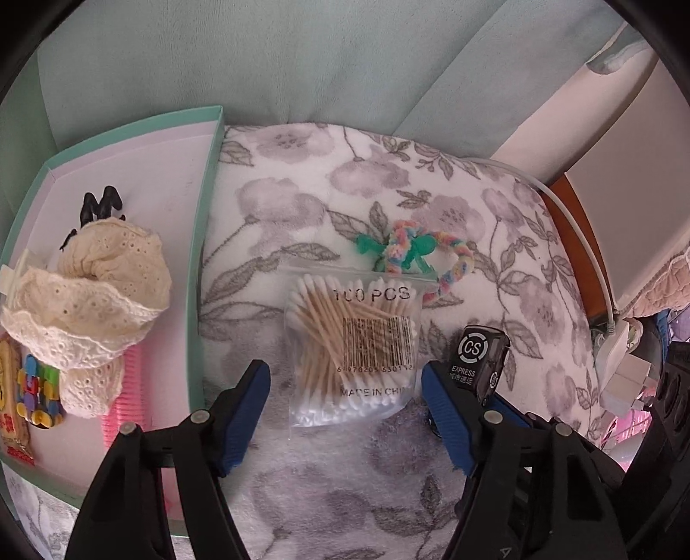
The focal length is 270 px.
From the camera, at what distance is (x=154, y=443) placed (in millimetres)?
61

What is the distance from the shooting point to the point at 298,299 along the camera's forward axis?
12.7 cm

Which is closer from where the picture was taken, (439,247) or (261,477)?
(261,477)

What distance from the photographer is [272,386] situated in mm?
131

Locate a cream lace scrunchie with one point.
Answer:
(99,293)

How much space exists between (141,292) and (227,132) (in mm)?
180

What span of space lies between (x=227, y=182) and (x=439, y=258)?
169mm

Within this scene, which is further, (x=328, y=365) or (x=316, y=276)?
(x=316, y=276)

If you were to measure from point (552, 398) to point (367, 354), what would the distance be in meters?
0.189

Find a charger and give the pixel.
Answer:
[621, 366]

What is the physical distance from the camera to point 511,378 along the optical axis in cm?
16.3

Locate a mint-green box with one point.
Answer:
[203, 241]

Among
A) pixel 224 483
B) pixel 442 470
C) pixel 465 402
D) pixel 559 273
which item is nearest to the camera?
pixel 465 402

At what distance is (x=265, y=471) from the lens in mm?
113

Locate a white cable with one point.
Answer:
[579, 231]

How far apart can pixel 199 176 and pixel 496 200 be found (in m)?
0.284

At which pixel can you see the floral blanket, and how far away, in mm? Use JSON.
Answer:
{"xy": [302, 194], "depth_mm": 182}

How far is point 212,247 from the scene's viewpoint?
0.153 metres

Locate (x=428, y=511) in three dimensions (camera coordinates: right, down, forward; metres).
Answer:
(0.052, 0.133, 0.117)

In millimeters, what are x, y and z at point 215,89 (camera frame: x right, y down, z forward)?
(-109, -176, 153)

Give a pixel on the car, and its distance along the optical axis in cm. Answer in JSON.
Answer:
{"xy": [483, 358], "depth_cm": 12.9}

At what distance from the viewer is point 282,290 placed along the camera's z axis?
152 millimetres

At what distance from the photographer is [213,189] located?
0.552 ft
